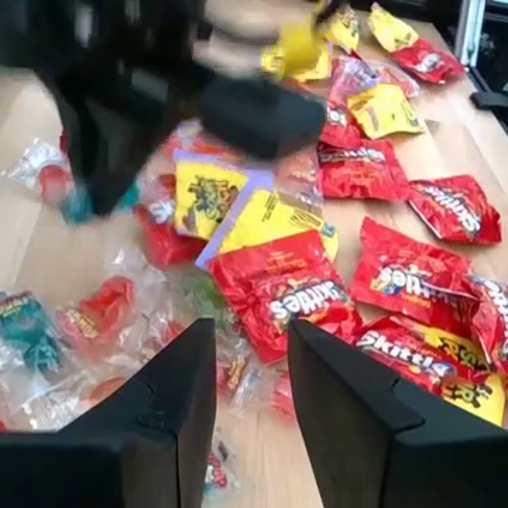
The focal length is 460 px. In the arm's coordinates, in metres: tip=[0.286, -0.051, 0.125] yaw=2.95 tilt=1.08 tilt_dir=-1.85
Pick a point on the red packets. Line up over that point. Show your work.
Red packets: at (426, 282)
Where the gripper would land: (193, 491)
Gap right in the image ~ 0.145 m
Gap up in the image ~ 0.126 m
Image right, in the arm's axes = (cos(yaw), sin(yaw)) = (cos(2.95), sin(2.95)) = (-0.982, 0.190)
Image up, in the arm's axes = (-sin(yaw), cos(yaw)) = (-0.190, -0.982)
Move = gap right * image right + gap up * image up = 0.145 * (-0.982, 0.190) + 0.126 * (-0.190, -0.982) = (-0.166, -0.096) m
Target = tip + move = (0.286, -0.051) + (-0.166, -0.096) = (0.120, -0.147) m
Length of the move = sqrt((-0.166)**2 + (-0.096)**2) = 0.192 m
Lined up already (within 0.02 m)? 0.192 >= 0.02, so no
